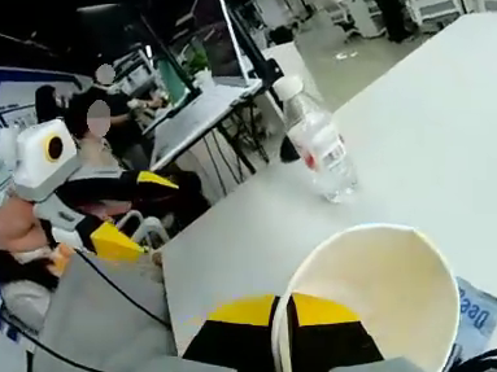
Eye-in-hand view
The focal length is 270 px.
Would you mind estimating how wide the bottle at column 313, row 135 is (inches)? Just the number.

2.0

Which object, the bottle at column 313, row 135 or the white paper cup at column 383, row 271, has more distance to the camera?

bottle

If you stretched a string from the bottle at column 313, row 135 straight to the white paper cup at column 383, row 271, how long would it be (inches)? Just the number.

8.4

